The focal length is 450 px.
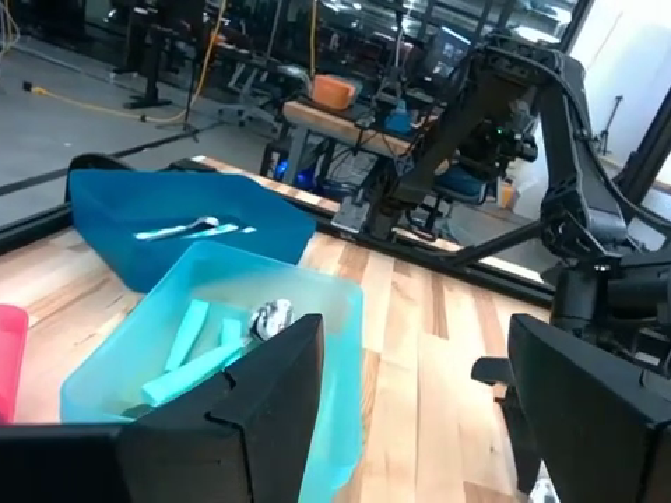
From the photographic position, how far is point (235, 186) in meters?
0.681

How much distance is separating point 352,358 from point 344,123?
1.705m

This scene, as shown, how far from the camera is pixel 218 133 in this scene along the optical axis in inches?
162.87

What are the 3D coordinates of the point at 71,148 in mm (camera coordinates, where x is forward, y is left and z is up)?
(2943, 1623, 636)

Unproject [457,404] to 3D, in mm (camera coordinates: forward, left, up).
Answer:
(466, -129, -161)

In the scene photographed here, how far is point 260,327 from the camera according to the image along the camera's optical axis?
459 millimetres

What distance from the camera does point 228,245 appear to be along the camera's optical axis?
0.525 m

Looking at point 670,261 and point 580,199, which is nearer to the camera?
point 670,261

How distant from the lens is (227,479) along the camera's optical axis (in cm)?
5.5

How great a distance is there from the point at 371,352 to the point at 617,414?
453 mm

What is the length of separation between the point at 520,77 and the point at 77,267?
52.6cm

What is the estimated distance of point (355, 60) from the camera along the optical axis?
4.315 m

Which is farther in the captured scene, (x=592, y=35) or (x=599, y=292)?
(x=592, y=35)

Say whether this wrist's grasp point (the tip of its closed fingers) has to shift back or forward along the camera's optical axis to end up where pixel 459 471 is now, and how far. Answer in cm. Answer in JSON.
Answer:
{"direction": "forward", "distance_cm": 27.5}

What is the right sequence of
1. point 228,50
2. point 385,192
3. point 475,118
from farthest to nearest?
point 228,50 > point 385,192 > point 475,118

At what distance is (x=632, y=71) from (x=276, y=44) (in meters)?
3.290

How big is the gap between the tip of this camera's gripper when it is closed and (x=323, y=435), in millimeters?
300

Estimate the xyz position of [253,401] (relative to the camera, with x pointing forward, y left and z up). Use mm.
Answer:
(66, 12, -21)

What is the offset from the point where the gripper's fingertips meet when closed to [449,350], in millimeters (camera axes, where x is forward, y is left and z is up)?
(450, -124, -104)

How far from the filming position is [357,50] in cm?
428.0

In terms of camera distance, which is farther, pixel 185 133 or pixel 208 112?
pixel 208 112

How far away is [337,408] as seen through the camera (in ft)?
1.258

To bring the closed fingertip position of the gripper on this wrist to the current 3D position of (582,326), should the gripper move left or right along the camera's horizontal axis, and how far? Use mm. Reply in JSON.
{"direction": "right", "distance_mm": 198}

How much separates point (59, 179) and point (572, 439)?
2905 mm

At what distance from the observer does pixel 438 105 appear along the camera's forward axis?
642mm

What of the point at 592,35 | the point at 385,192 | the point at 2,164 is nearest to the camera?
the point at 385,192

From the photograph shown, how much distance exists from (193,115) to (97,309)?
4.306 meters
